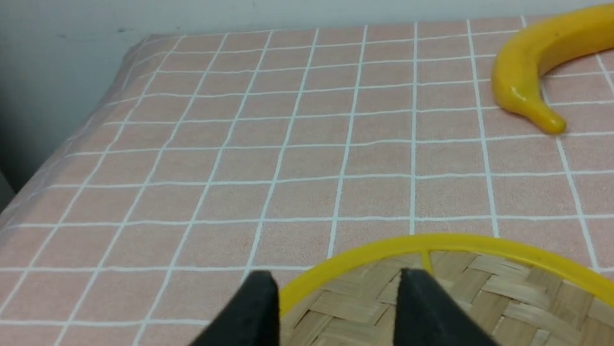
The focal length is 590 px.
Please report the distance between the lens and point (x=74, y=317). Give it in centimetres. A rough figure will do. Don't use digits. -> thirty-three centimetres
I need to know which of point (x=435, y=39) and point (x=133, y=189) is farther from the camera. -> point (x=435, y=39)
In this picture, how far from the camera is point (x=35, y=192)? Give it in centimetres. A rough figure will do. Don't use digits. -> forty-three centimetres
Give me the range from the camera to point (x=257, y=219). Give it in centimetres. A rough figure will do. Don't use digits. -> thirty-seven centimetres
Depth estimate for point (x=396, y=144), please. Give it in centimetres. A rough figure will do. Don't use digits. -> forty-one centimetres
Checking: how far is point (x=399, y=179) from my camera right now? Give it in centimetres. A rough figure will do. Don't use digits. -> thirty-eight centimetres
